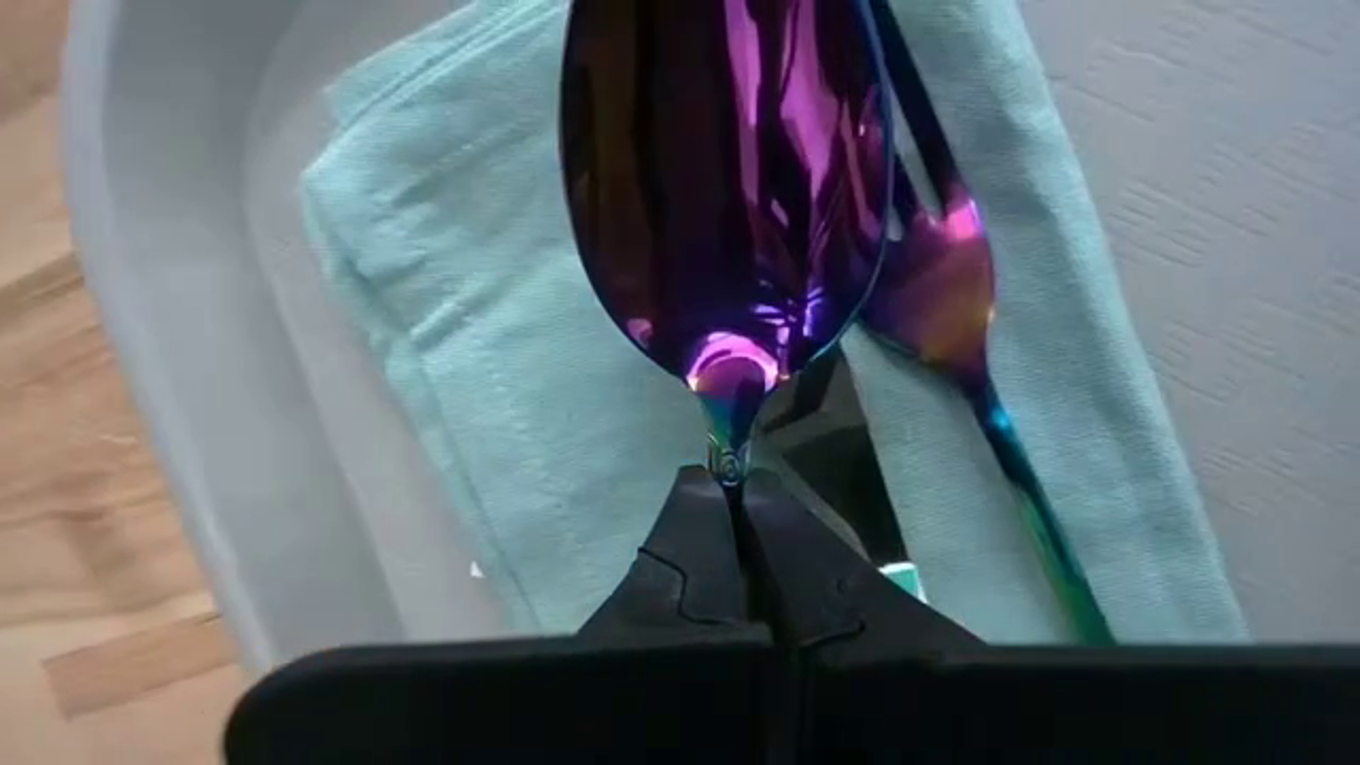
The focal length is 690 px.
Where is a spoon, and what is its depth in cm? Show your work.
Pixel: (729, 139)
Endpoints: (576, 244), (880, 244)
Size in the image = 880 − 576 = 304 px
Actual size ≈ 4.3 cm
Distance from the camera = focal length × actual size ÷ size in the image = 690 × 4.3 ÷ 304 = 9.8 cm
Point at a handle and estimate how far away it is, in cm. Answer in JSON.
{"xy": [1065, 572], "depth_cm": 11.5}
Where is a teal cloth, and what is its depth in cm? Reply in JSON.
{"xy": [559, 428], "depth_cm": 12.6}
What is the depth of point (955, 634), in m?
0.061
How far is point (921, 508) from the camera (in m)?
0.119
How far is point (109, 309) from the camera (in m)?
0.125
